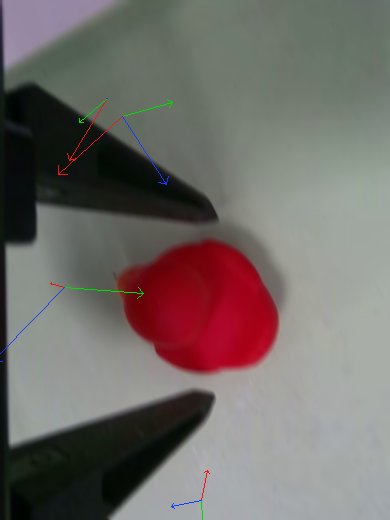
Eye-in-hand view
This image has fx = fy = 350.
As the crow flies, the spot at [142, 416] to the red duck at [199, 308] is 1.6 inches.
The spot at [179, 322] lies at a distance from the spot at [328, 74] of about 4.1 inches.
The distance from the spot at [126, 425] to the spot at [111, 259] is 2.7 inches.
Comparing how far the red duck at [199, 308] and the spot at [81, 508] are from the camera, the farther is the red duck at [199, 308].
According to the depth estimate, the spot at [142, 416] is 4.3 inches from the camera.
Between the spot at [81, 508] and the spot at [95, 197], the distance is 2.9 inches.
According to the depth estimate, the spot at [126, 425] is 4.0 inches from the camera.
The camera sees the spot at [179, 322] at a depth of 3.9 inches.
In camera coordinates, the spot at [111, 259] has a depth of 5.7 inches.
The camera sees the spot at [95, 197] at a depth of 3.6 inches.
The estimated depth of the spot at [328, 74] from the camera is 5.1 inches.
